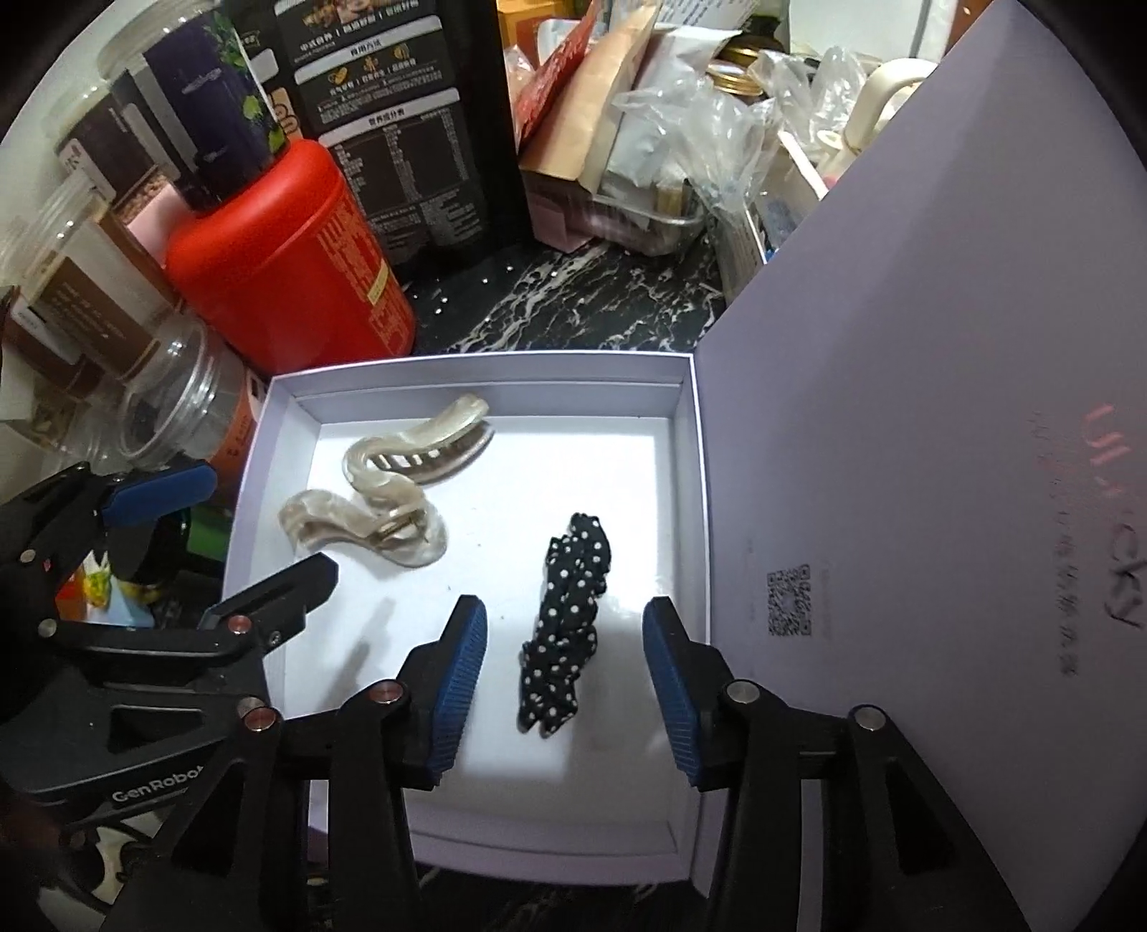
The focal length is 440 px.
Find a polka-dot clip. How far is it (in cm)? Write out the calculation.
Position in the image: (570, 621)
Opposite edges: (537, 619), (597, 634)
Span in the image = √((597 − 537)² + (634 − 619)²) = 62 px
Real span ≈ 2.7 cm
Distance from the camera = focal length × real span / span in the image = 440 × 2.7 / 62 = 19.2 cm
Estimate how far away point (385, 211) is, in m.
0.206
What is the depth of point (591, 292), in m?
0.259
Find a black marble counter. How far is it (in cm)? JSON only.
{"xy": [574, 302], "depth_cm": 25.7}
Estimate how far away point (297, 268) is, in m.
0.143
